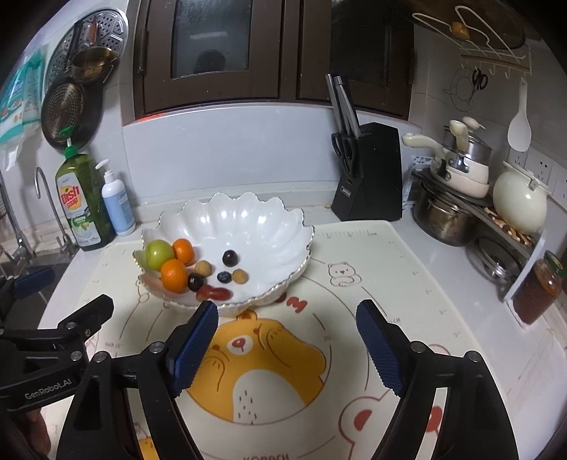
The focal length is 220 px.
Quick one: the point at (x=335, y=264) or the point at (x=142, y=227), which is farther out from the camera? Ranking the point at (x=142, y=227) and the point at (x=335, y=264) by depth, the farther comes out as the point at (x=142, y=227).
The point at (x=342, y=360) — depth? From the look of it, the point at (x=342, y=360) is 9.2 inches from the camera.
Please tell me the depth of the point at (x=184, y=172) as seen from the camera. Seen from the camera, the point at (x=184, y=172) lies at a depth of 17.6 inches.
